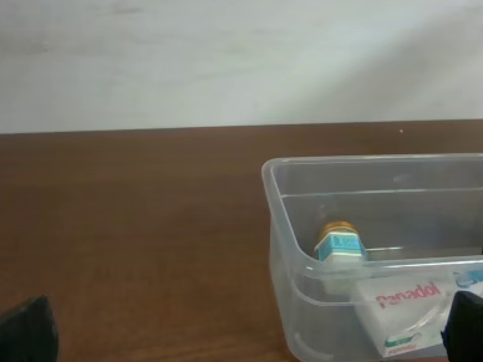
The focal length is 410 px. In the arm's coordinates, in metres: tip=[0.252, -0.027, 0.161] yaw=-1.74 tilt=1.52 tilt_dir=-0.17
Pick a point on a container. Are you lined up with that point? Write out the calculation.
Container: pixel (416, 200)
Where the gripper would land if lowered straight down: below the picture
Offset right in the picture ≈ 0.147 m
Offset up in the picture ≈ 0.229 m
Picture right, in the arm's axes = (cos(yaw), sin(yaw)) = (cos(-1.74), sin(-1.74)) = (-0.168, -0.986)
Picture up, in the arm's axes = (-sin(yaw), cos(yaw)) = (0.986, -0.168)
Move = offset right × picture right + offset up × picture up = 0.147 × (-0.168, -0.986) + 0.229 × (0.986, -0.168) = (0.201, -0.183) m
New position = tip + move = (0.252, -0.027) + (0.201, -0.183) = (0.453, -0.210) m
Distance to move = √(0.201² + (-0.183)²) = 0.272 m
Lined up (within 0.02 m)? 0.272 ≥ 0.02, so no
